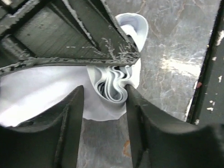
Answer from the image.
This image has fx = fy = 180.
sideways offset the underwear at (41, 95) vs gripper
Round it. Should be 6 cm left.
